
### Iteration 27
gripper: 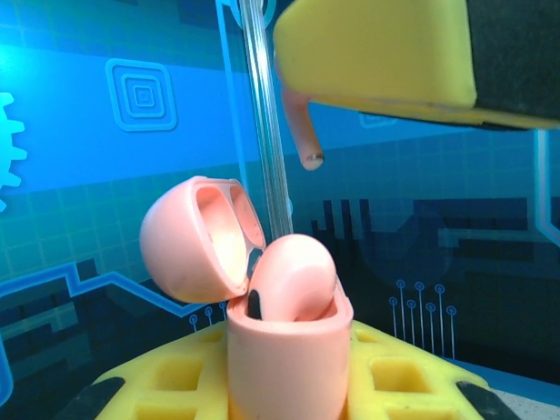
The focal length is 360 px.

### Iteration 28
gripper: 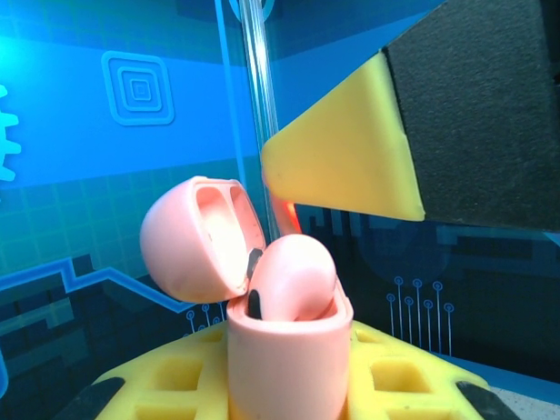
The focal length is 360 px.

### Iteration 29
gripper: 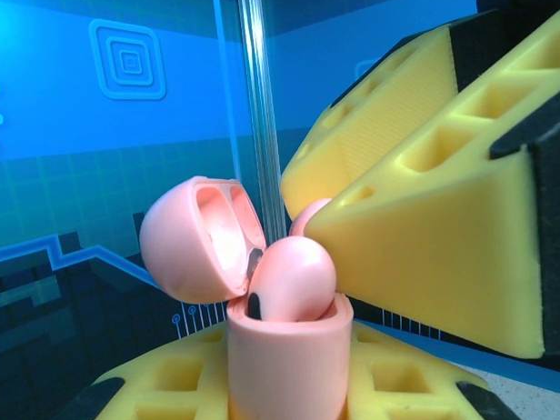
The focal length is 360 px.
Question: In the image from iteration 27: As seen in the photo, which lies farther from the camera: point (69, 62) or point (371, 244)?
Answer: Point (371, 244).

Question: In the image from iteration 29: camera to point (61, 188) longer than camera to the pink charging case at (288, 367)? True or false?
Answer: True.

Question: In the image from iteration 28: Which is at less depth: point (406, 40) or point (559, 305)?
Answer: Point (406, 40).

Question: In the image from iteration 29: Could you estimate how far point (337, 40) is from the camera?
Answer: 0.646 m.

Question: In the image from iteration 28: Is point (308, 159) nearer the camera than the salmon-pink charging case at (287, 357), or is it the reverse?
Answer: The salmon-pink charging case at (287, 357).

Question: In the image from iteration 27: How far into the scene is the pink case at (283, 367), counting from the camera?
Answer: 0.049 m.

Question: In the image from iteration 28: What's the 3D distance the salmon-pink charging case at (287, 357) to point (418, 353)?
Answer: 0.035 m.

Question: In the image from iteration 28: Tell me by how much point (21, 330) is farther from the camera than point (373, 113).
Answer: 0.392 m.

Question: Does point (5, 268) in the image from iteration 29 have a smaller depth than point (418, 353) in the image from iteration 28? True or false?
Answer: False.

